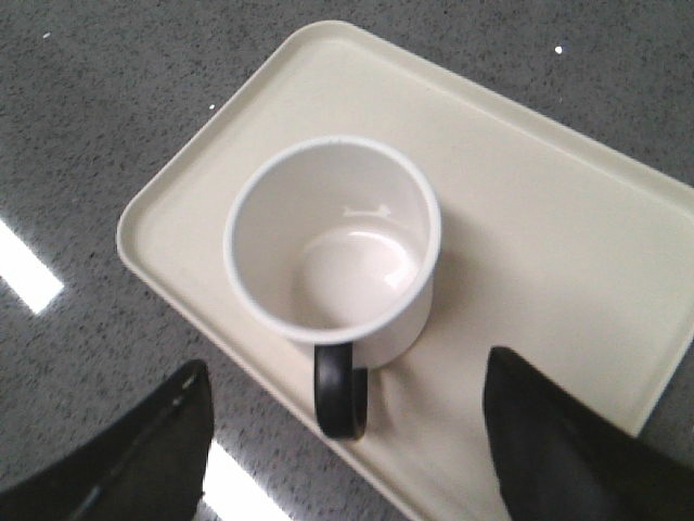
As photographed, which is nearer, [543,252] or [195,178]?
[543,252]

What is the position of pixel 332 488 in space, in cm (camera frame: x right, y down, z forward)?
(-0.6, 12.0, 26.7)

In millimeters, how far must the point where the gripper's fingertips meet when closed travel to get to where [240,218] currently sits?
150

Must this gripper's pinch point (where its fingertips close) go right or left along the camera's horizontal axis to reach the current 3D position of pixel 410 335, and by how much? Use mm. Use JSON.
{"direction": "right", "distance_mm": 30}

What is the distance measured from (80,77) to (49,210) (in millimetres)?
115

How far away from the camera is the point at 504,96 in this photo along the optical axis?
34.7 cm

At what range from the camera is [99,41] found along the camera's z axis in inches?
16.75

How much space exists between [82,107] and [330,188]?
0.231m

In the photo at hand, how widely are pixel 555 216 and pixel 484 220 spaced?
4.0 cm

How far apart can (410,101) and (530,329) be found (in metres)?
0.166

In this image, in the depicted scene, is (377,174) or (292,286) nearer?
(377,174)

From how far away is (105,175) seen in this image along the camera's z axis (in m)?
0.370

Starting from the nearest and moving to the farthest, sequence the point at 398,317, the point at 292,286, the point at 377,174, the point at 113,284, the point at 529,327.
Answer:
the point at 398,317, the point at 377,174, the point at 529,327, the point at 292,286, the point at 113,284

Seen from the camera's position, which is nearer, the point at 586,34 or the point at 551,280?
the point at 551,280

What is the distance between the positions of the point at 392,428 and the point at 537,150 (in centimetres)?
18.4

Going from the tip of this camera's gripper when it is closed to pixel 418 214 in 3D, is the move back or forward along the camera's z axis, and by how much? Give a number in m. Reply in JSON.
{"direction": "forward", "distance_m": 0.137}

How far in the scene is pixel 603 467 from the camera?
0.070 m

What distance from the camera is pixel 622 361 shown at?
10.60 inches

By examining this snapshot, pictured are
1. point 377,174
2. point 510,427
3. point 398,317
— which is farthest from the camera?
point 377,174

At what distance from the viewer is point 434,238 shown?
0.221 m

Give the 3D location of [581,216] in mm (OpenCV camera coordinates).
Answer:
(135, -18, 304)

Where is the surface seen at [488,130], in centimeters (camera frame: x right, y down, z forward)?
(9.1, -7.3, 33.5)

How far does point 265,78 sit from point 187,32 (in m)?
0.091

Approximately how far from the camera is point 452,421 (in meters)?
0.270

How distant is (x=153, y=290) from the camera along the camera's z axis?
1.074 feet

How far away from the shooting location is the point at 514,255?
0.986ft

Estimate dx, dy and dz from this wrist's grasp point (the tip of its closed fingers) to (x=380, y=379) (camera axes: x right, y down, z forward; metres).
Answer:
(0.016, 0.038, 0.167)
